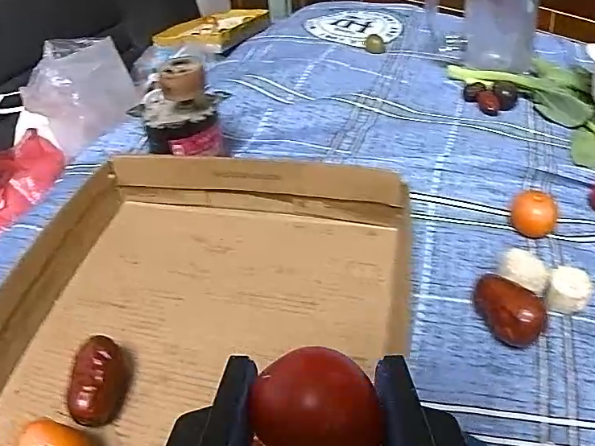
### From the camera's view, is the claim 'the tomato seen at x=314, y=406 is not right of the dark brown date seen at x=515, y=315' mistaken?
No.

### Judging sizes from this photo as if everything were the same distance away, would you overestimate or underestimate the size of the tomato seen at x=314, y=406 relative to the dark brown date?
Overestimate.

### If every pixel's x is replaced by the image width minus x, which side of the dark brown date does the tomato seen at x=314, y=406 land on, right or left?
Right.

